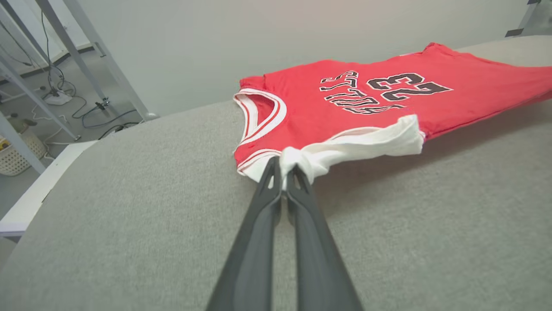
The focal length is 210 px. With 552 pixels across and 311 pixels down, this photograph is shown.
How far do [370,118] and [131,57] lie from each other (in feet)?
1.898

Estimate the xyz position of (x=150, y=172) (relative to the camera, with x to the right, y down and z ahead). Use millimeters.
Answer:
(-165, 32, 274)

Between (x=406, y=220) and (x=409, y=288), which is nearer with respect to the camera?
(x=409, y=288)

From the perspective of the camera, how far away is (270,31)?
0.524m

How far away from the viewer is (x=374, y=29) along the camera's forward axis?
0.556m

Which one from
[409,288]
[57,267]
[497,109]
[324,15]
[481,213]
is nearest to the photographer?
[409,288]

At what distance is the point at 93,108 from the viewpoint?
1319 millimetres

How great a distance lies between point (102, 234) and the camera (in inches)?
8.68

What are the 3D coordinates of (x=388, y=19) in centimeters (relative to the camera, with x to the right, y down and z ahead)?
(29.6, -33.9, 54.3)

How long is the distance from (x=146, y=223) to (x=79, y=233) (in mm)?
86

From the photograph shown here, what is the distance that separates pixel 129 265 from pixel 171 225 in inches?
1.94

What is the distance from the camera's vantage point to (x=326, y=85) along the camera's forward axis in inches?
13.98

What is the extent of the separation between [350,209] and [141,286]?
19.9cm

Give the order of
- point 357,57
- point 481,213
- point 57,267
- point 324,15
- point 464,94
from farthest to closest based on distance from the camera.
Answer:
point 357,57 → point 324,15 → point 464,94 → point 57,267 → point 481,213

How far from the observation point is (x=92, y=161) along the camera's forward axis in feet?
1.074

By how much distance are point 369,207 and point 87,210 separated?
325mm

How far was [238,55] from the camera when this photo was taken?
0.553 meters

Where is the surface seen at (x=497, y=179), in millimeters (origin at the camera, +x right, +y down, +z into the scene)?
(214, 31, 193)

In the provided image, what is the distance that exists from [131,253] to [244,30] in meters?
0.507

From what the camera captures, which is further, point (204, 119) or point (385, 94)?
point (204, 119)

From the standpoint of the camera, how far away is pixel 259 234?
0.066 meters

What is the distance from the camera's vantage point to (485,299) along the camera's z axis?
139mm

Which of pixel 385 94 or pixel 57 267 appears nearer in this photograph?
pixel 57 267
